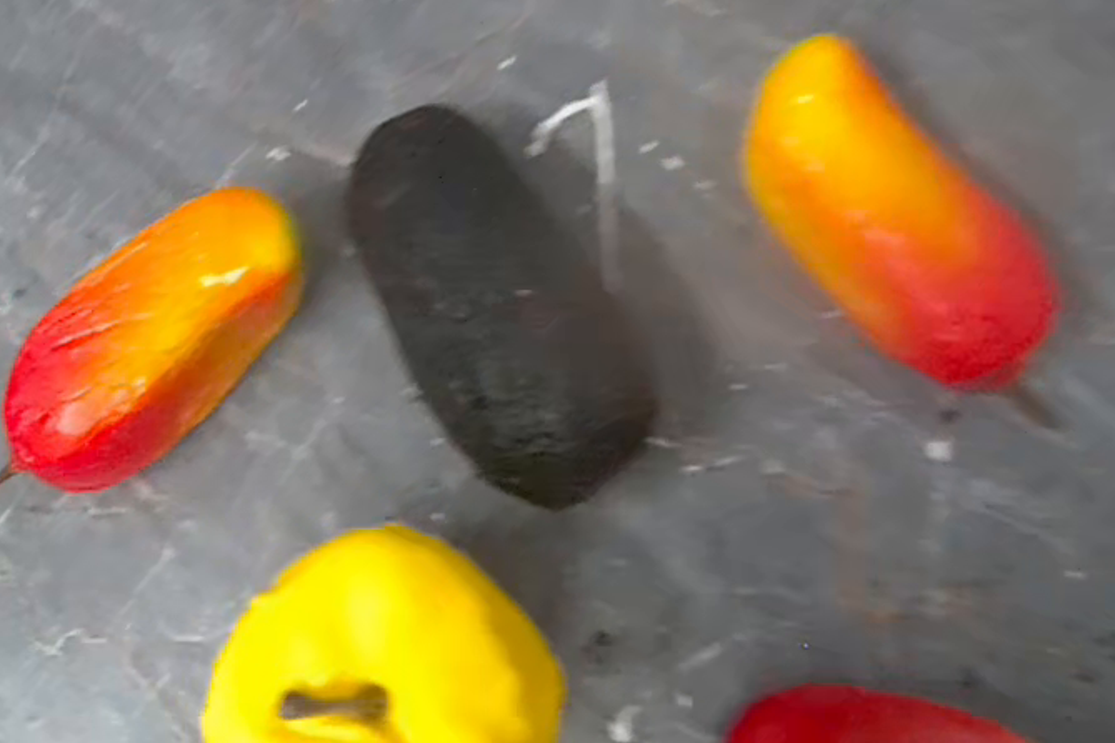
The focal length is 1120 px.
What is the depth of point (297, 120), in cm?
29.5
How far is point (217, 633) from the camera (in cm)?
26.0
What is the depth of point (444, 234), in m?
0.237
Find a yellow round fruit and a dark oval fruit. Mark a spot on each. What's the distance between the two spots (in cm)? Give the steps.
Yellow round fruit: pixel (385, 700), depth: about 20.0 cm
Dark oval fruit: pixel (509, 325), depth: about 22.8 cm
Difference across the image: about 6.7 cm
Depth difference = 22.8 - 20.0 = 2.8 cm
Straight-line distance = sqrt(difference across the image^2 + depth difference^2) = sqrt(6.7^2 + 2.8^2) = 7.3 cm
